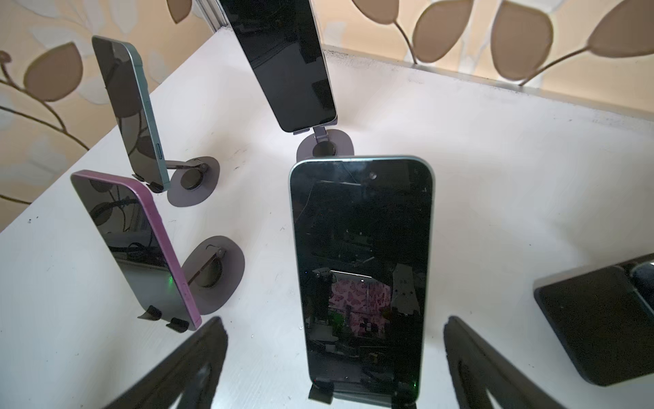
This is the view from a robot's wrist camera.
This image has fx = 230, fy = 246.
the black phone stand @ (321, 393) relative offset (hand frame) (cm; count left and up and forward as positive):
[1, -9, 2]
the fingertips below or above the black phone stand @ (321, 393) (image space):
above
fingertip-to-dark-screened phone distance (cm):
4
